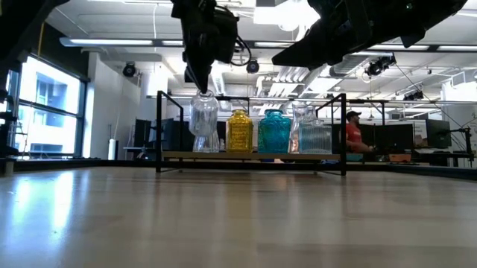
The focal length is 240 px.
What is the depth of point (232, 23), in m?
0.580
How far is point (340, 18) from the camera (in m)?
0.310
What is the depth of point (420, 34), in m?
0.344
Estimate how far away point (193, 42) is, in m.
0.487
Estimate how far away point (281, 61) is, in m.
0.357
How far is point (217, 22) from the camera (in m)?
0.563
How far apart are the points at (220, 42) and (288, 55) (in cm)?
22.8
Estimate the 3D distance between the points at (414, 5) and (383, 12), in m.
0.043
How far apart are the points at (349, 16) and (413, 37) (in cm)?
15.8
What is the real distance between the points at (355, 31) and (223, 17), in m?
0.378
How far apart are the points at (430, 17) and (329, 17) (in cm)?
14.4
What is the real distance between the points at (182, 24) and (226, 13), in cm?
12.1
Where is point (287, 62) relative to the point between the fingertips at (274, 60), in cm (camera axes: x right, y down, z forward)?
1.7, 0.5, -0.7
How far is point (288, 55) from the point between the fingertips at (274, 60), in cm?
2.1
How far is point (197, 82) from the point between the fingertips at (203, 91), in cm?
2.2
